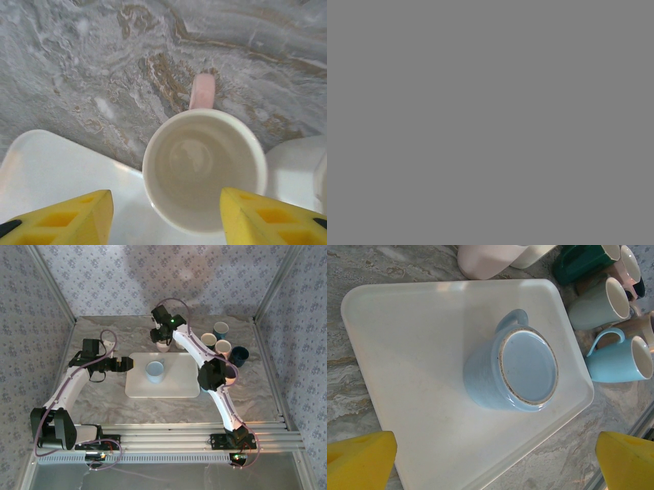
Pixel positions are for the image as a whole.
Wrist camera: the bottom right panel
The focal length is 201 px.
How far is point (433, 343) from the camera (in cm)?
25.9
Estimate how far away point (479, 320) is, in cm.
30.7
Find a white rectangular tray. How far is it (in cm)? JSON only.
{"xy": [414, 347], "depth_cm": 24.5}
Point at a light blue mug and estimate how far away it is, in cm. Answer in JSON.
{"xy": [516, 370], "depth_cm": 21.8}
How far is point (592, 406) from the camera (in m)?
0.427
